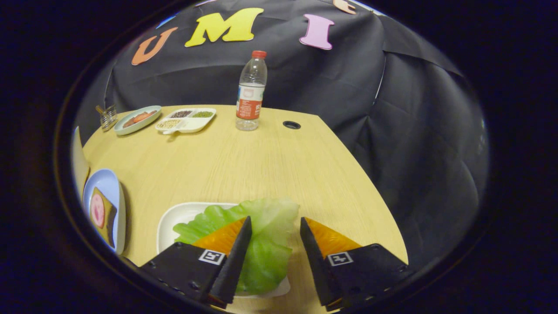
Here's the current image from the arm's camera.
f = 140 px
Measured from the camera, is the white tray at (175,220) farther than the counter at (261,170)?
=> no
What's the depth to the leafy greens at (256,235)? (in inches) Number only.
=> 5.3
What is the true 3D distance from the divided white dish at (186,120) to pixel (176,125)? (in inches) Number only.
=> 1.4
What's the camera's distance to pixel (176,125)? (in inches) Number only.
=> 11.5
